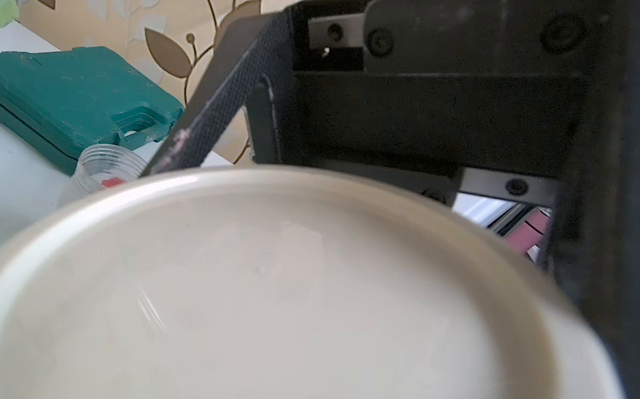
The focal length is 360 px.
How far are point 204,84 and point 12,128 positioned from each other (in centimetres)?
44.8

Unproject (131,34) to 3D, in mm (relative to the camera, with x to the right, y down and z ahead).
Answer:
(-366, -302, 635)

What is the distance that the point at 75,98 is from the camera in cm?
42.1

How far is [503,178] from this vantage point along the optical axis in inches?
4.08

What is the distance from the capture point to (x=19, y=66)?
1.305 ft

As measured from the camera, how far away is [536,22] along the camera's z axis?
85 millimetres

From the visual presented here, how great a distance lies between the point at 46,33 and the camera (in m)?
0.639

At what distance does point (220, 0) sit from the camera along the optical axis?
0.608 metres

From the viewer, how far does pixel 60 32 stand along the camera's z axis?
0.637m

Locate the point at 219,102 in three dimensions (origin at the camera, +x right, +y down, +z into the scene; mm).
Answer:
(-29, -26, 98)

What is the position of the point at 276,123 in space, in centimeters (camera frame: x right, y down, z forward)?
(-1.6, -2.5, 12.1)

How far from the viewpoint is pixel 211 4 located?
2.002 feet

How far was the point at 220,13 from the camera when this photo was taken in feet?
2.023
